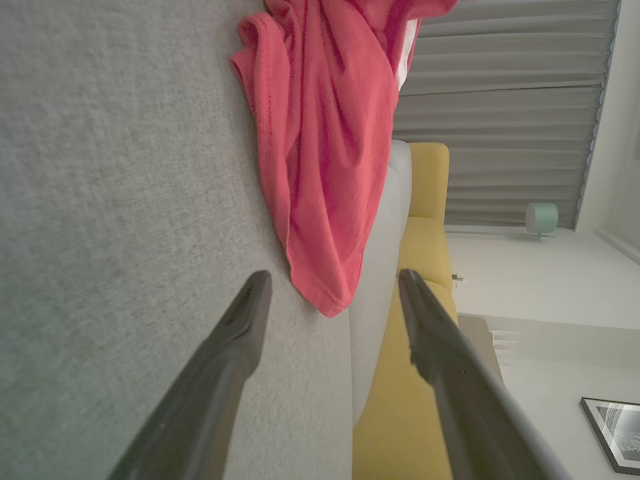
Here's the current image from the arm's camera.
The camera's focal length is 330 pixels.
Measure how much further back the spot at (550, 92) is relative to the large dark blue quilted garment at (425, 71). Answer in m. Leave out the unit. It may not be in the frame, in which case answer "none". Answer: none
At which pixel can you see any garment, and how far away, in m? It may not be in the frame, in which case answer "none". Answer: (323, 153), 0.18 meters
